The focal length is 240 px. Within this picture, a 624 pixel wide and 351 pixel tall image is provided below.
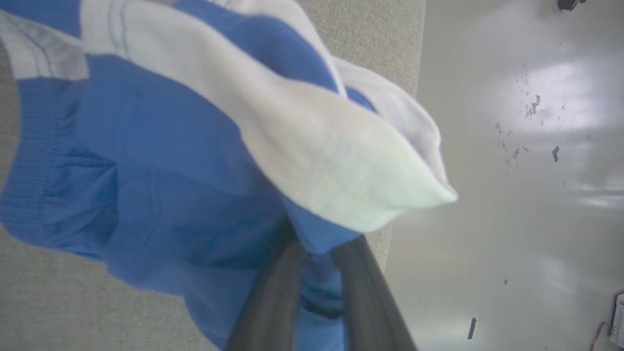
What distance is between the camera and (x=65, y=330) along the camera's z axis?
12.1cm

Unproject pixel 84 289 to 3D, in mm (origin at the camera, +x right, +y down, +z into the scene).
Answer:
(-125, 64, 126)

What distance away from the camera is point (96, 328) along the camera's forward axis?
0.430 ft

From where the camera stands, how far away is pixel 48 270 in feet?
0.381

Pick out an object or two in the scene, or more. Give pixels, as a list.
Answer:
- garment [146, 195]

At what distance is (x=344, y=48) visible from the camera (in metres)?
0.169

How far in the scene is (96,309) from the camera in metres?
0.131

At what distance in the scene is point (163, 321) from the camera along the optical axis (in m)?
0.151

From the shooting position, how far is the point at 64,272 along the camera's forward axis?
120mm

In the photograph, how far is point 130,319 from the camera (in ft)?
0.465
